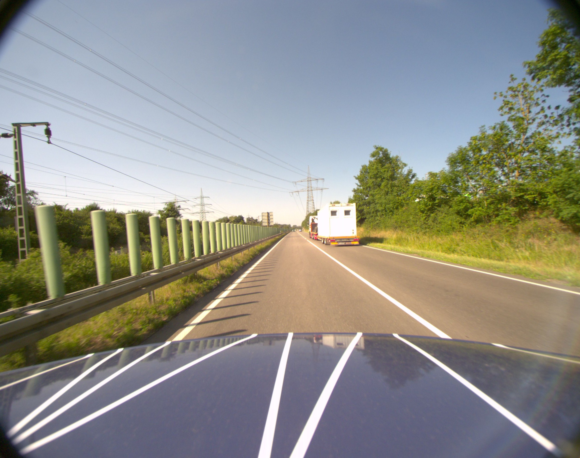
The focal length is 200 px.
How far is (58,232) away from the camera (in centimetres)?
2803

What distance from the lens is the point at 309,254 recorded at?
13222 millimetres

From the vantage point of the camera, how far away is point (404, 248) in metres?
14.7

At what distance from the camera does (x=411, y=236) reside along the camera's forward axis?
55.5ft

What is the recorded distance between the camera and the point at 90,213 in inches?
1467

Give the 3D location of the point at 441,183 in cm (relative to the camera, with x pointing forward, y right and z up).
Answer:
(1473, 1090, 349)

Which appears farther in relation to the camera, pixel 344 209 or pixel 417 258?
pixel 344 209

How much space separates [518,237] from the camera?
9635 millimetres

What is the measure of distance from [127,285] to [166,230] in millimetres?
1678

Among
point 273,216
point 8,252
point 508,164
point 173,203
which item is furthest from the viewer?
point 173,203

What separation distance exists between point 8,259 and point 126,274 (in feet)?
102

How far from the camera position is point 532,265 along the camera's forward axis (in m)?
7.32

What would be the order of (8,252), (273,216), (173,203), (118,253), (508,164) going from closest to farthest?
(118,253) → (508,164) → (8,252) → (273,216) → (173,203)

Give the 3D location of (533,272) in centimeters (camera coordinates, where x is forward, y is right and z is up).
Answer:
(670, 797, -135)

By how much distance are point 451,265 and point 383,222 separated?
15615mm

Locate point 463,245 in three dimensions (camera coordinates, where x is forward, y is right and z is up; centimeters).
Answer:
(1148, 969, -80)

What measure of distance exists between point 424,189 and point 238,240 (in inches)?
555

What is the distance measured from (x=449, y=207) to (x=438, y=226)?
154 centimetres

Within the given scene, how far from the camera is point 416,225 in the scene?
57.6 feet

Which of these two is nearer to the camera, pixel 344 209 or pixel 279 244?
pixel 344 209

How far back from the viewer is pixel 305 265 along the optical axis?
9.42 m

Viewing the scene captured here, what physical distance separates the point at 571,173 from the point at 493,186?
2.35 m

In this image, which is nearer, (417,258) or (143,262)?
(143,262)
